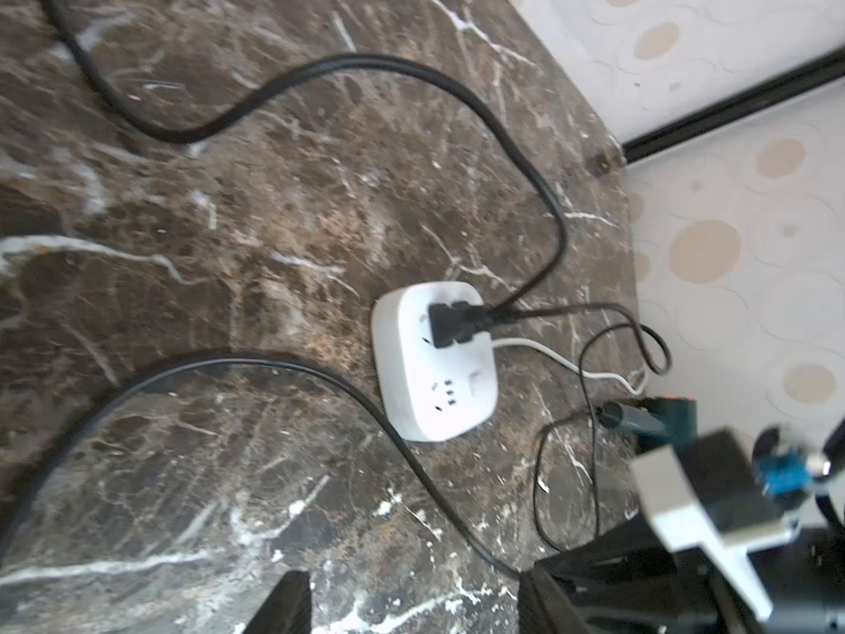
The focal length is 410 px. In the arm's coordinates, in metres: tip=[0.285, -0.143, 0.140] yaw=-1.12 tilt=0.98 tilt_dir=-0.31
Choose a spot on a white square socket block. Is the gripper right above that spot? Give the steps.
White square socket block: pixel (438, 386)
Spot straight below the gripper: (206, 518)
Error right in the picture ≈ 0.127 m
Error up in the picture ≈ 0.064 m
Picture right, in the arm's axes = (cos(yaw), sin(yaw)) = (cos(-1.12), sin(-1.12)) = (0.436, -0.900)
Picture up, in the arm's axes = (-sin(yaw), cos(yaw)) = (0.900, 0.436)
Move = error right · picture right + error up · picture up = 0.127 · (0.436, -0.900) + 0.064 · (0.900, 0.436) = (0.113, -0.086) m
Goal = tip + move = (0.285, -0.143) + (0.113, -0.086) = (0.398, -0.229) m
Length of the move = √(0.113² + (-0.086)²) = 0.142 m
Lined up (within 0.02 m)? 0.142 ≥ 0.02, so no
